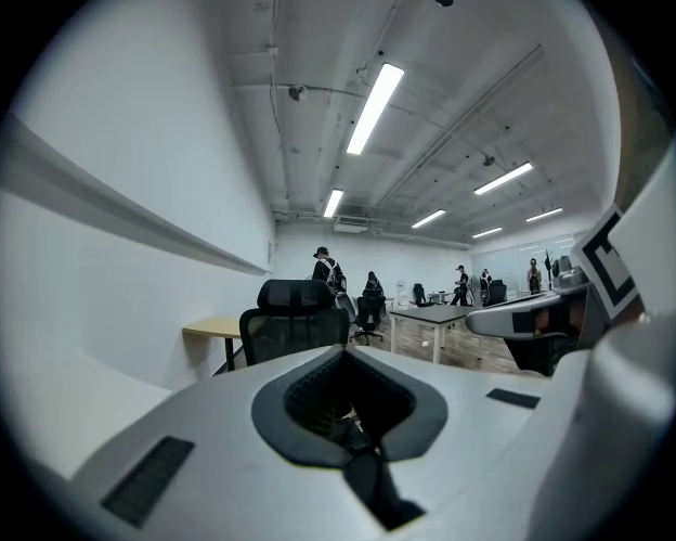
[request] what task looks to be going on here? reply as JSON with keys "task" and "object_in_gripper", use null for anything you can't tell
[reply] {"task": null, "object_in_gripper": null}
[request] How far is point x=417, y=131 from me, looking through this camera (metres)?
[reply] 1.91 m.
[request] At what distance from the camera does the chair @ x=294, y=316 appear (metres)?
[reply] About 0.73 m.
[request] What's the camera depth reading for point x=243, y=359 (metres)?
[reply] 1.94 m, roughly.
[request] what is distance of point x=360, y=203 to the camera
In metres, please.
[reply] I'd say 4.18 m.
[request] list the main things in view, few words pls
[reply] office chairs, tables, people, ceiling lights, gripper parts
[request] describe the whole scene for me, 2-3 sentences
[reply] Fisheye view of a white-walled room with long ceiling lights and a wood-look floor. A black mesh-backed office chair sits just past the pale gripper hardware in the foreground, with tables and more chairs beyond it. Several people in mostly dark clothes are spread out toward the back of the room.
